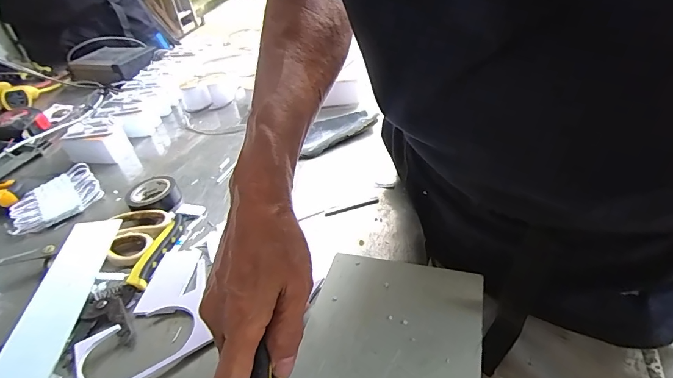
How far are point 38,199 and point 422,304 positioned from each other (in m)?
0.503

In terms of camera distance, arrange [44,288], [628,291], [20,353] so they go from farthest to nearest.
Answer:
[44,288] > [20,353] > [628,291]

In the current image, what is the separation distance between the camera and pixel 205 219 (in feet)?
1.481

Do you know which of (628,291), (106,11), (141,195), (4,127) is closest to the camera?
(628,291)

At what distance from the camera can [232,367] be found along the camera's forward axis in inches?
9.34

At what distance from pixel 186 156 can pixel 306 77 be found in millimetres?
327

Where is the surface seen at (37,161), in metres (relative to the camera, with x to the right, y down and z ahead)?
(-0.474, -0.043, 0.619)

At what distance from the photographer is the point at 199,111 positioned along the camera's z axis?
0.698 meters

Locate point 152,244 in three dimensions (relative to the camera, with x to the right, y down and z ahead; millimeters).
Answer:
(-195, 59, 413)

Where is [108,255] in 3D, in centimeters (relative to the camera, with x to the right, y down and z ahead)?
(-23.6, 6.9, 40.5)

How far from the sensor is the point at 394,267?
1.170 ft

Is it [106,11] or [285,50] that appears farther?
[106,11]

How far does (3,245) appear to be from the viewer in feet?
1.505

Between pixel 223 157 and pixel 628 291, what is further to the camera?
pixel 223 157

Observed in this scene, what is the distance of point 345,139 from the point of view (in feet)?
1.781

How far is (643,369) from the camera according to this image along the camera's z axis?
301mm

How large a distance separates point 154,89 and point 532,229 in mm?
660

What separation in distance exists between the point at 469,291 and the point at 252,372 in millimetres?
186

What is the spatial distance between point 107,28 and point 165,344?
1012 mm

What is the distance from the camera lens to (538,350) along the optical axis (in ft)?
1.133

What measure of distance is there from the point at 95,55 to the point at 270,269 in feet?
3.029

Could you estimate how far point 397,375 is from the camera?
279 mm

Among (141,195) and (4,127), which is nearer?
(141,195)
